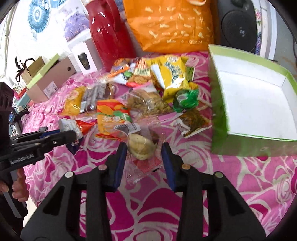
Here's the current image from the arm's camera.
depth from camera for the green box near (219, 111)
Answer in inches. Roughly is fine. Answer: Approx. 5in.
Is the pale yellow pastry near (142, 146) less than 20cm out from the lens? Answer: Yes.
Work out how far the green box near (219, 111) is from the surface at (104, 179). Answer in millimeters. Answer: Approx. 145mm.
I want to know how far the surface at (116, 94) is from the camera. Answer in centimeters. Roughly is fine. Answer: Approx. 27cm.
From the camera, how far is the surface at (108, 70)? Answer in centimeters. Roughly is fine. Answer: Approx. 38cm.
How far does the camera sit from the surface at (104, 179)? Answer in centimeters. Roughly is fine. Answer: Approx. 7cm.
